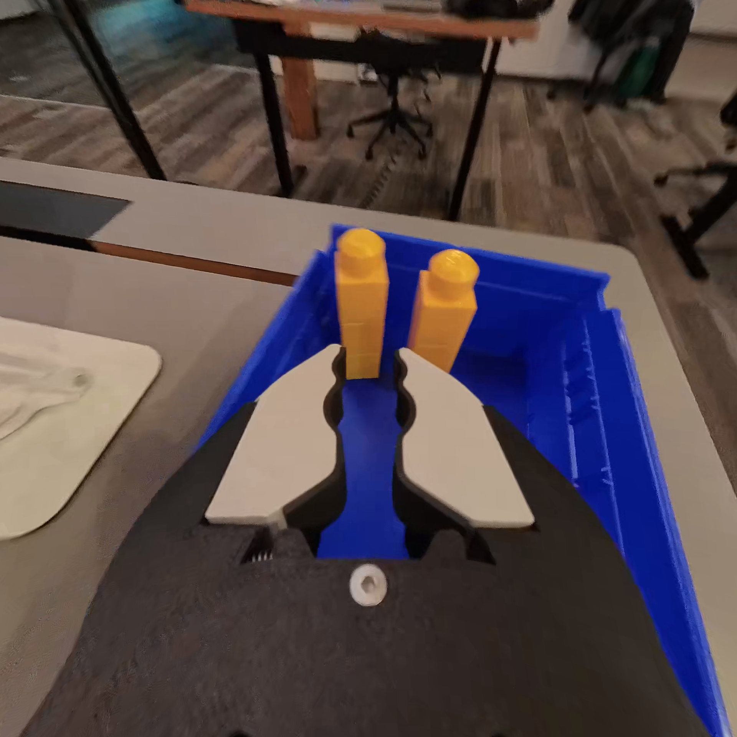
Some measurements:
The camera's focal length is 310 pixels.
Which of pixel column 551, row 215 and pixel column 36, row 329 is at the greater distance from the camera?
pixel column 551, row 215

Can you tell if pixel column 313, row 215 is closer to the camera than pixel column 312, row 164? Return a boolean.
true

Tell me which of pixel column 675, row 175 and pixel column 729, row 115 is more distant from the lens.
pixel column 675, row 175

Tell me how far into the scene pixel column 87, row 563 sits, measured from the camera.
21 cm

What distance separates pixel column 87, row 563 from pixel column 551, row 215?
237 cm

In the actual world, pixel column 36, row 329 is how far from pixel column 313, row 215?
33 cm

